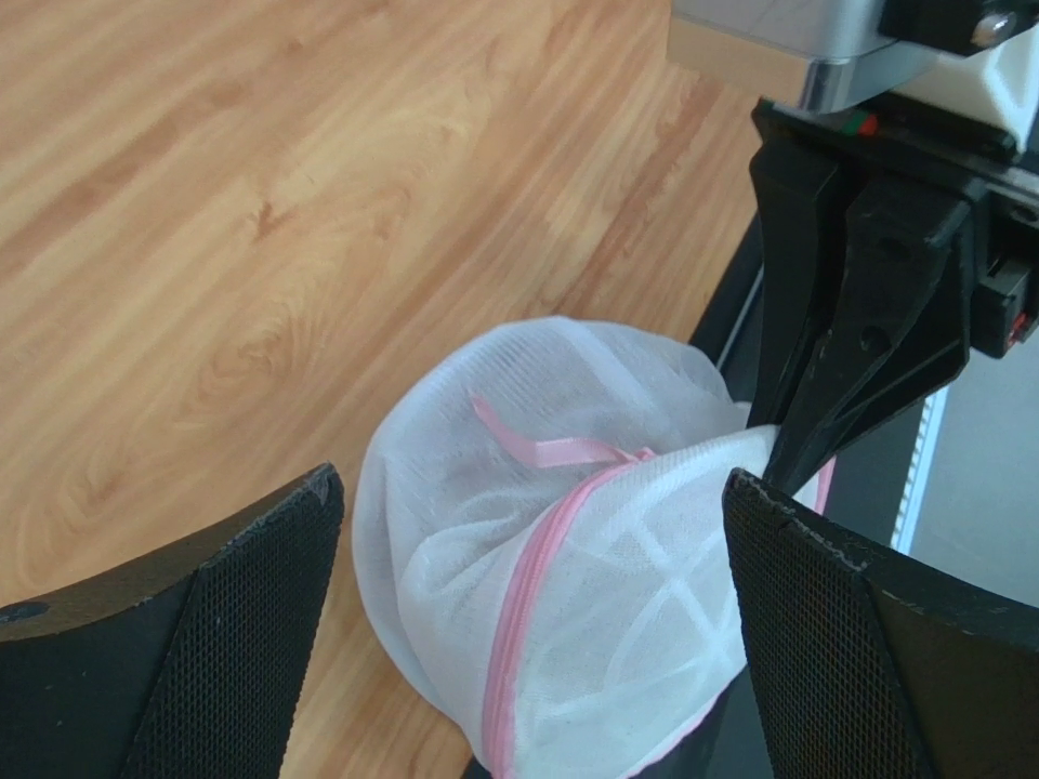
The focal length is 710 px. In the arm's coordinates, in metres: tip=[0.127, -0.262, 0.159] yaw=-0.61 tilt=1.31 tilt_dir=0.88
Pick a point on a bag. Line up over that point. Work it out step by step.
Bag: pixel (564, 536)
Spot straight below the gripper: (455, 557)
Error right in the picture ≈ 0.025 m
Error up in the picture ≈ 0.003 m
Picture right, in the arm's axes = (cos(yaw), sin(yaw)) = (cos(-0.61), sin(-0.61)) = (0.820, -0.573)
Picture up, in the arm's axes = (-sin(yaw), cos(yaw)) = (0.573, 0.820)
Move = error right × picture right + error up × picture up = 0.025 × (0.820, -0.573) + 0.003 × (0.573, 0.820) = (0.022, -0.012) m
Target = tip + move = (0.127, -0.262) + (0.022, -0.012) = (0.149, -0.274) m
Length of the move = √(0.022² + (-0.012)²) = 0.025 m
Lined up to begin with (within 0.02 m)? 0.025 ≥ 0.02, so no
